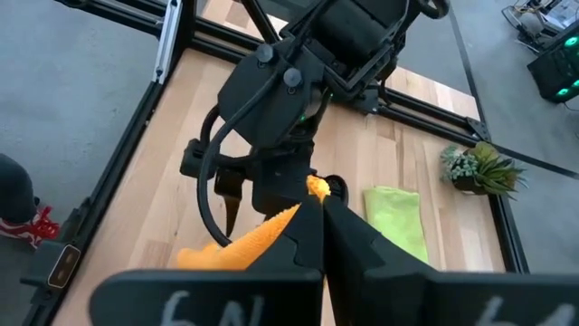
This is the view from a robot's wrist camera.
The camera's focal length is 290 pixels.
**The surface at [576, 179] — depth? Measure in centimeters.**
239.6 centimeters from the camera.

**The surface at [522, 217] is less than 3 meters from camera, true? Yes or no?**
yes

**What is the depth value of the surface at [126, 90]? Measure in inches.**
Estimated at 53.8 inches.

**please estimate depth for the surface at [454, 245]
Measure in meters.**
Maybe 0.569 meters.

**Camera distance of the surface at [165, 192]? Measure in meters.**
Around 0.432 meters.

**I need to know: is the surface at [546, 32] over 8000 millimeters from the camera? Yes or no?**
no

